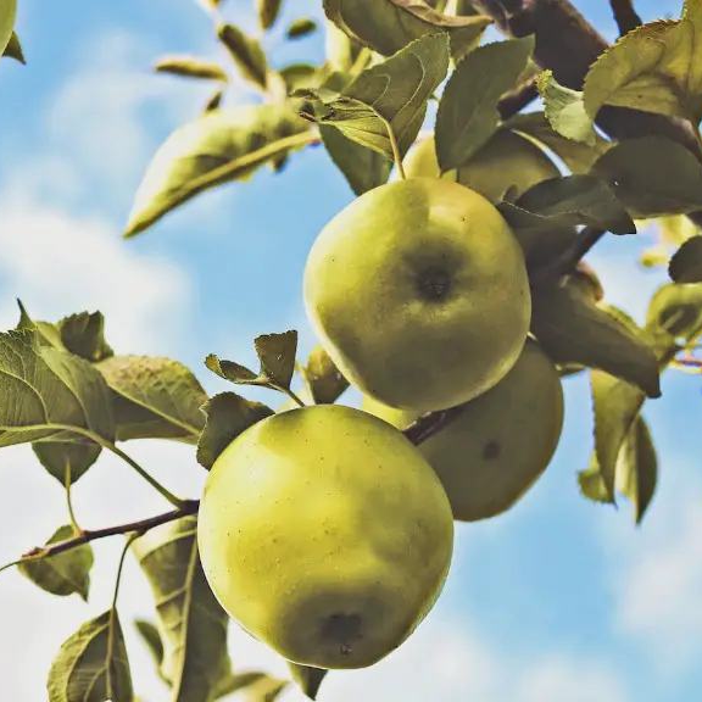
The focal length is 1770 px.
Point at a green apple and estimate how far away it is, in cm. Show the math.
Location: (326, 535)
Endpoints: (263, 419), (388, 652)
Size in the image = √((388 − 263)² + (652 − 419)²) = 264 px
Physical size ≈ 7.0 cm
Distance from the camera = focal length × physical size / size in the image = 1770 × 7.0 / 264 = 46.9 cm
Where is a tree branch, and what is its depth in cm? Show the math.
Location: (112, 531)
Endpoints: (21, 557), (198, 507)
Size in the image = √((198 − 21)² + (557 − 507)²) = 184 px
Physical size ≈ 5.6 cm
Distance from the camera = focal length × physical size / size in the image = 1770 × 5.6 / 184 = 53.9 cm
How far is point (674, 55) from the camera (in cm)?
49.2
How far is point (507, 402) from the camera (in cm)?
54.5
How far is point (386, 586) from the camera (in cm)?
46.5
